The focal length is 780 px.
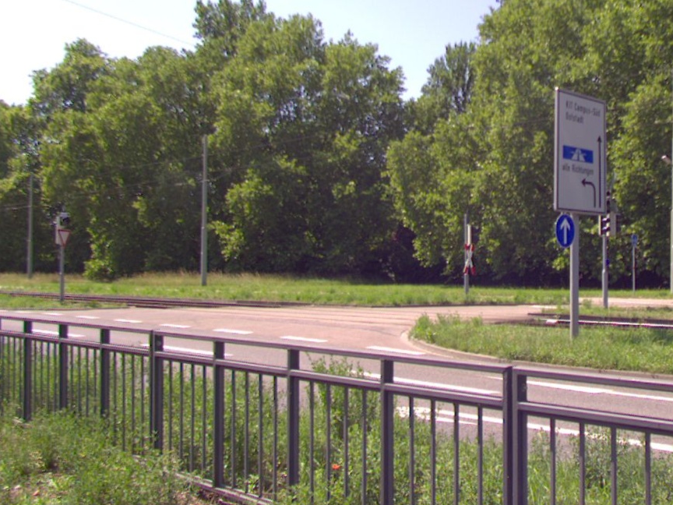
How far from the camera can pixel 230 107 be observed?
6760 cm

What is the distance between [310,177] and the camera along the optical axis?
65699 mm

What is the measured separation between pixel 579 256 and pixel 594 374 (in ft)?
109

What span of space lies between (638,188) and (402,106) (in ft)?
118

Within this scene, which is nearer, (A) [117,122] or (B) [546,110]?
(B) [546,110]

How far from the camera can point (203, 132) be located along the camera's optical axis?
73.0m

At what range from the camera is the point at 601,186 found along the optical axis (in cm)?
1362

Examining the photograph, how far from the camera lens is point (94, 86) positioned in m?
77.5

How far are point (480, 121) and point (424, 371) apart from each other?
44105 mm

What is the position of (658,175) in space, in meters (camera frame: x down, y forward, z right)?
(-4.05, 40.07, 17.40)

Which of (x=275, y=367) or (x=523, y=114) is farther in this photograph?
(x=523, y=114)

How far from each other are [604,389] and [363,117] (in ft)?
200

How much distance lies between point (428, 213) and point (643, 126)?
51.9ft

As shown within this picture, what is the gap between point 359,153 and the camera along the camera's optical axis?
64515 millimetres

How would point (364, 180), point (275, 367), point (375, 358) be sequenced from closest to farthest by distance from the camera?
point (275, 367), point (375, 358), point (364, 180)

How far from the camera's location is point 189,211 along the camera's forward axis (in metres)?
77.7

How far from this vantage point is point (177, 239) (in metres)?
70.0

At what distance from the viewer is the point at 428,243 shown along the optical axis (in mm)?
56052

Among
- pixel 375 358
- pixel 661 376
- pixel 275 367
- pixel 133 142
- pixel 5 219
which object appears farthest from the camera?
pixel 5 219

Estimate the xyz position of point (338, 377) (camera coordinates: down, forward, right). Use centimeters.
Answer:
(177, 1142, 5)

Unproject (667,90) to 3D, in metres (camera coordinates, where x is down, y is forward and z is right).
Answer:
(-8.86, 41.42, 18.54)

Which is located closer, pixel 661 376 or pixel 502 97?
pixel 661 376

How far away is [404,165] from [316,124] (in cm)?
2614
